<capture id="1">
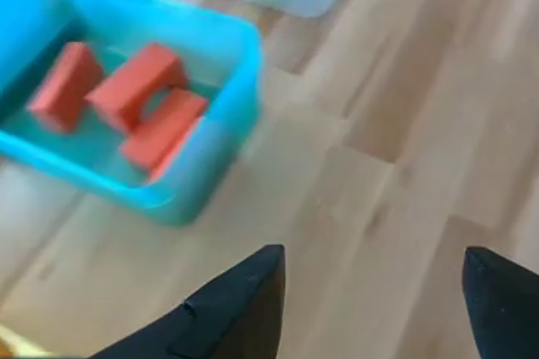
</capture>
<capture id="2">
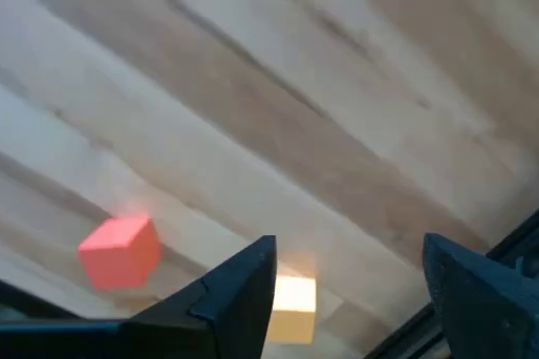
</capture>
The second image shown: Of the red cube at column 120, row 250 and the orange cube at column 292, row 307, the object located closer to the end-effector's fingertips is the orange cube.
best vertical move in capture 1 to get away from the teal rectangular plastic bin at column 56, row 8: down
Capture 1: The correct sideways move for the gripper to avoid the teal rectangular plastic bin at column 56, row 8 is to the right.
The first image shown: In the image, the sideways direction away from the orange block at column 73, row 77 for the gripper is right.
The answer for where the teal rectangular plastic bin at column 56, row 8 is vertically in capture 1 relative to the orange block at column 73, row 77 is up.
